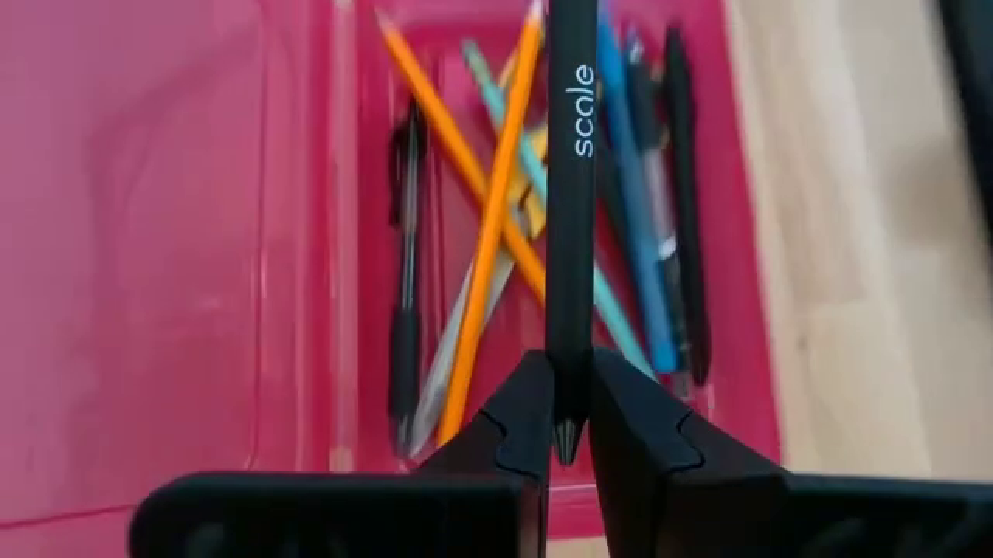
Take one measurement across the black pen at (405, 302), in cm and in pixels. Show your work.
Actual span ≈ 13.7 cm
Edge pixels: (404, 455), (408, 109)
Apparent span = sqrt((408 - 404)^2 + (455 - 109)^2) = 346 px
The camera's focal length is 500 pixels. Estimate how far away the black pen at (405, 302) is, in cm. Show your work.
Depth = focal length * actual span / apparent span = 500 * 13.7 / 346 = 19.8 cm
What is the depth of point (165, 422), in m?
0.193
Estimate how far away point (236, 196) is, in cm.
20.7
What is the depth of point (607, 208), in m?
0.201
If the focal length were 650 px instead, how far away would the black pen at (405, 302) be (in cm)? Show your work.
Depth = focal length * actual span / apparent span = 650 * 13.7 / 346 = 25.7 cm
